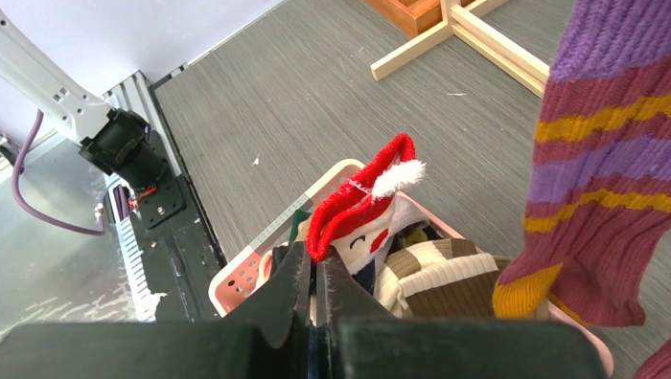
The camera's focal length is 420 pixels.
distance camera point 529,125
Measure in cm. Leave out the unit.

50.0

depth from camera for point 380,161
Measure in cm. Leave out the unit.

15.3

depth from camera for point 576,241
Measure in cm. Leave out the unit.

18.7

